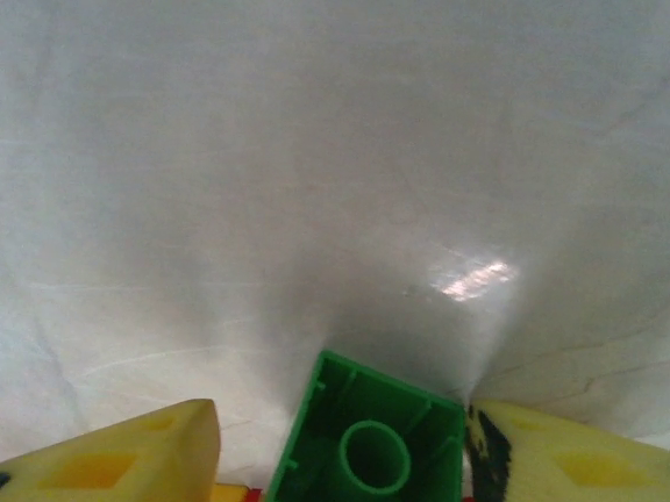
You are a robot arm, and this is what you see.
The depth at the spot at pixel (390,289) is 7.6cm.
The green lego at (369,458) lies at roughly 8.6cm from the camera.
Measured from the camera, the spot at pixel (508,501) is 7.4cm away.
Looking through the camera, the spot at pixel (232,483) is about 13.8cm away.
Taking depth into account, the spot at pixel (232,483) and the green lego at (369,458) are 7.1cm apart.
Measured from the camera, the spot at pixel (226,466) is 13.2cm away.
